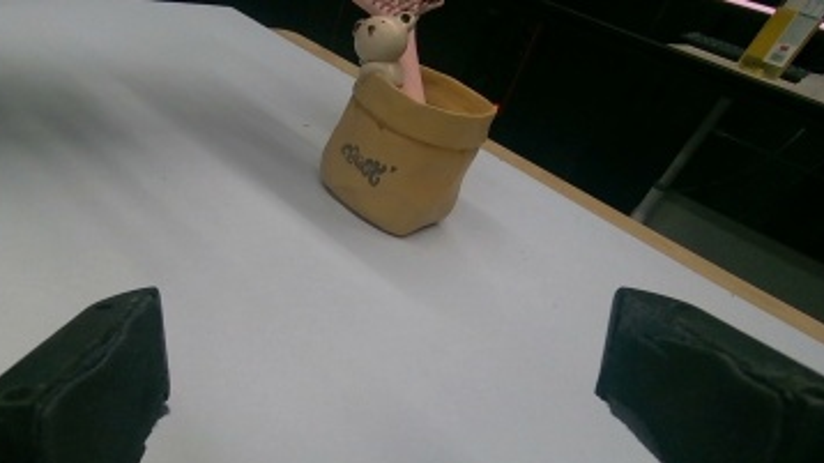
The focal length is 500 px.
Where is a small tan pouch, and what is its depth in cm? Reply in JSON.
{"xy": [401, 146], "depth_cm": 26.0}
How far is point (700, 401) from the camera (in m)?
0.071
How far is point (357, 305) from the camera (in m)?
0.233
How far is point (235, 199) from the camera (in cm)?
27.7
